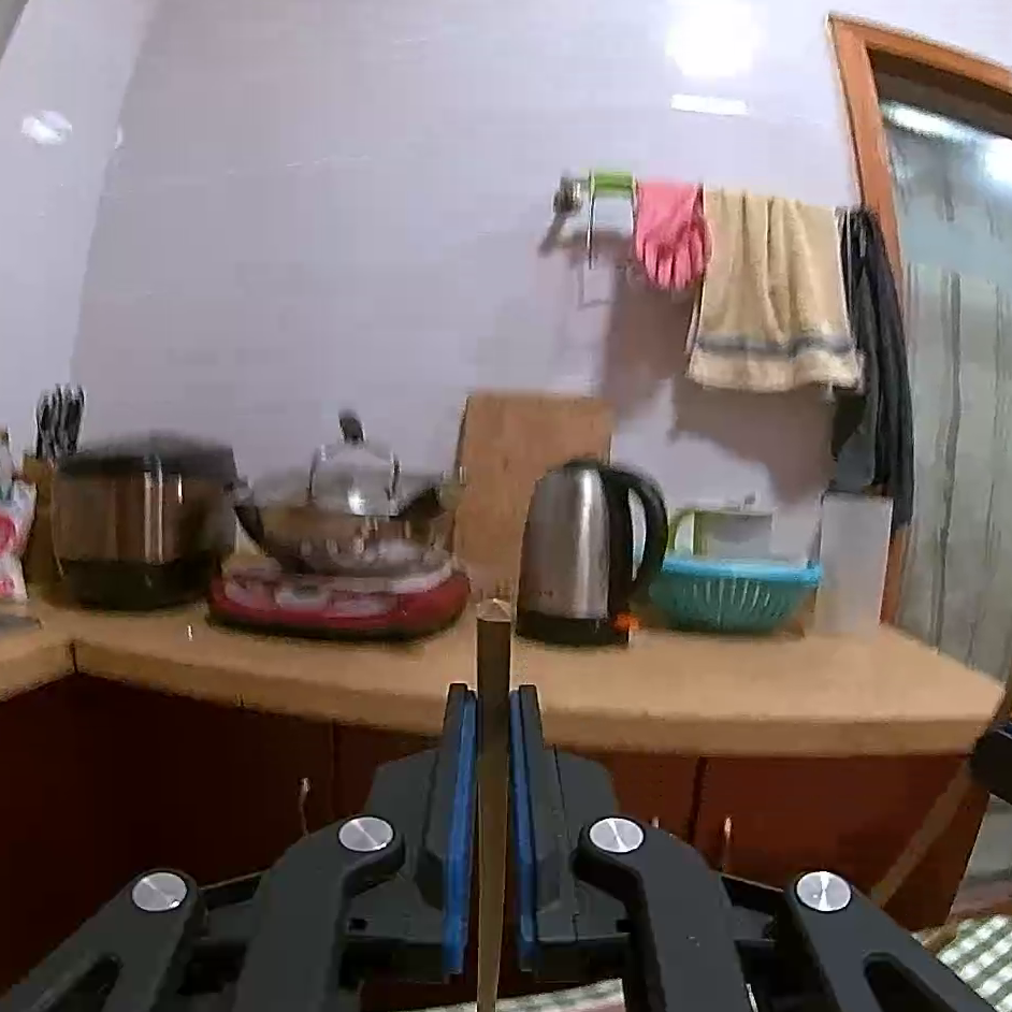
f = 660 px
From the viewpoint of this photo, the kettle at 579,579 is 79.4cm away.
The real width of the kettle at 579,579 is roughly 17.5cm.
